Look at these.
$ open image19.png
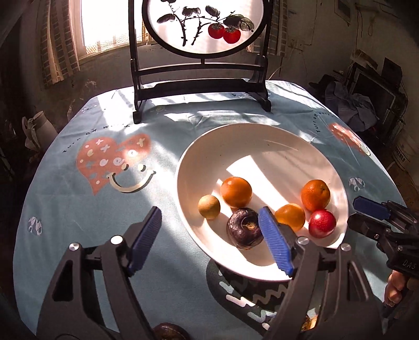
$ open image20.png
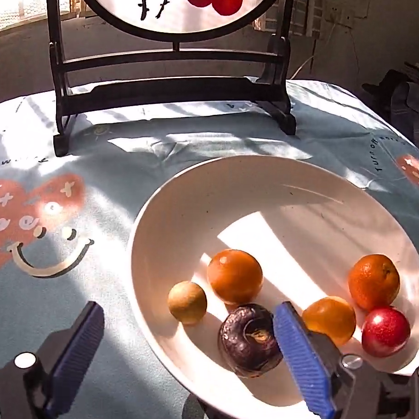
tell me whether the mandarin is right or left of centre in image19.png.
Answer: Right
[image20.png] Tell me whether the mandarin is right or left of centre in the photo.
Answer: Right
